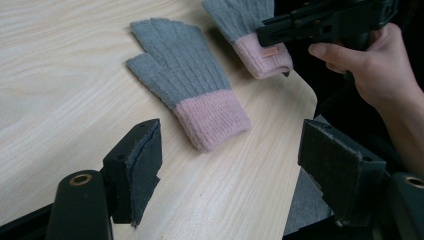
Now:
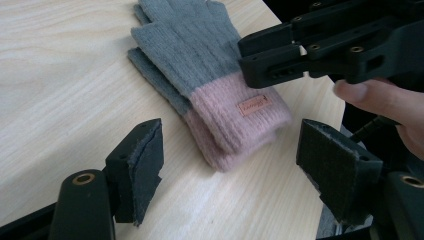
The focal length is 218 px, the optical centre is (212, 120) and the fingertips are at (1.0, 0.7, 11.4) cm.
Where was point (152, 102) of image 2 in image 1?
[148, 103]
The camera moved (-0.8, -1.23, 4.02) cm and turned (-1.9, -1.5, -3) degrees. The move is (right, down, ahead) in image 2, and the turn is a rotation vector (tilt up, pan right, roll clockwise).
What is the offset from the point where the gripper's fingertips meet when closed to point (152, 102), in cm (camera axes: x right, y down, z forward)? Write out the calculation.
In image 1: (148, 103)
Lens distortion: small
With the camera's turn undone = (148, 103) rotated by (1.9, 1.5, 3) degrees = (155, 93)
Shift in y = 93 - 102 = -9 px, too small to triangulate
Estimated depth ≈ 16.1 cm
Right of the camera = (x - centre x) × depth / focal length = (152 - 212) × 16.1 / 218 = -4.4 cm
Down from the camera = (y - centre y) × depth / focal length = (102 - 120) × 16.1 / 218 = -1.3 cm
From the fingertips = (right, down, depth) - fingertips = (-4.4, -1.3, 16.1) - (1.0, 0.7, 11.4) = (-5.4, -2.0, 4.7) cm
Between the fingers? no
